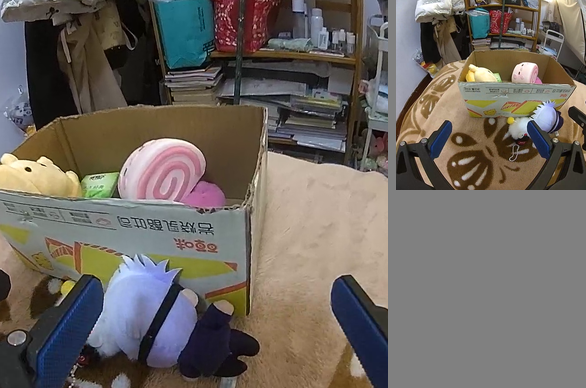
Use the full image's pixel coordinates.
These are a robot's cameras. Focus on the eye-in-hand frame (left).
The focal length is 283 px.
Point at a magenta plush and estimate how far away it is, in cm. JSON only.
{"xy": [210, 194], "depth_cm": 25.1}
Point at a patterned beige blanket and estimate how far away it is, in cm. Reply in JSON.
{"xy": [379, 242], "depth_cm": 24.4}
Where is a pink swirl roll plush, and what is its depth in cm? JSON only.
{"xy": [164, 173], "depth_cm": 23.0}
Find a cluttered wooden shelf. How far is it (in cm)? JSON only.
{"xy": [265, 32], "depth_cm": 79.1}
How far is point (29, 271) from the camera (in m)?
0.250
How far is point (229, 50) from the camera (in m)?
0.830
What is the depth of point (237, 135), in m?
0.259
